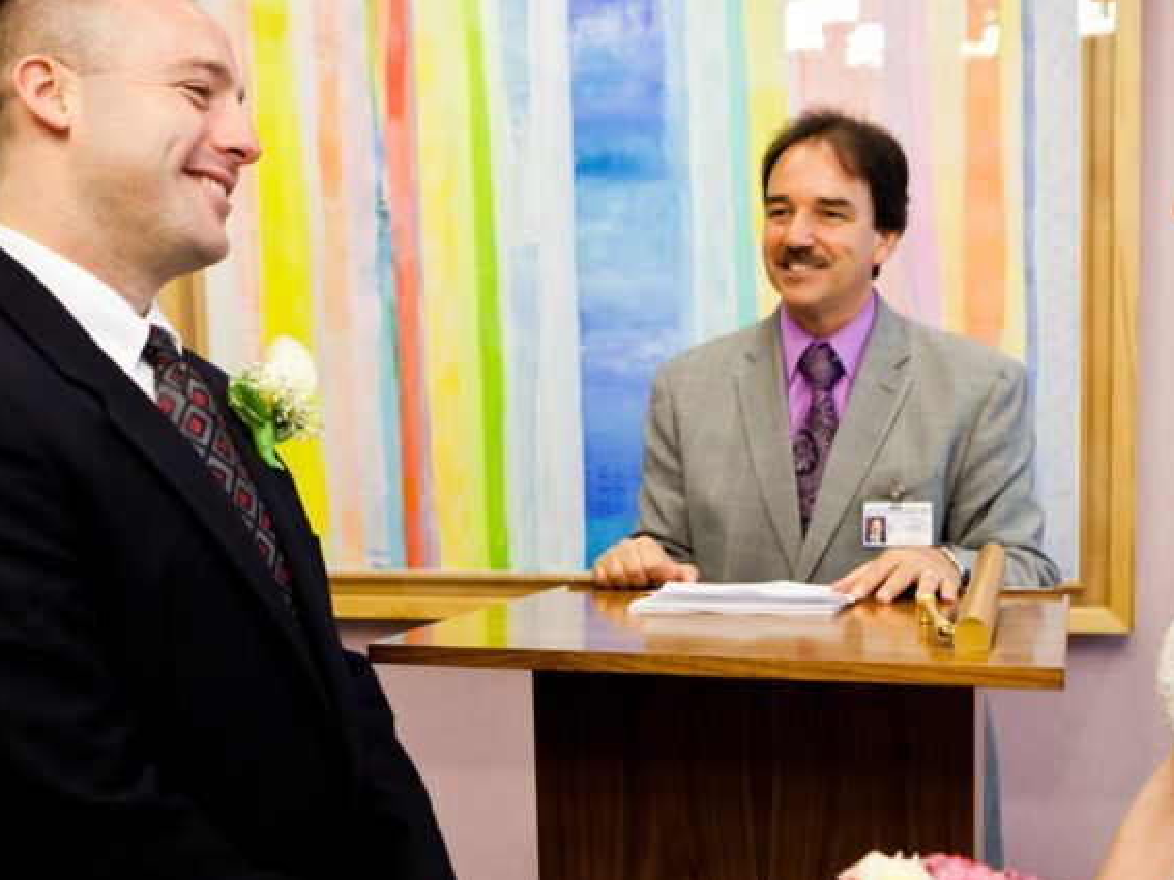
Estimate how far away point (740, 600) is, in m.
2.180
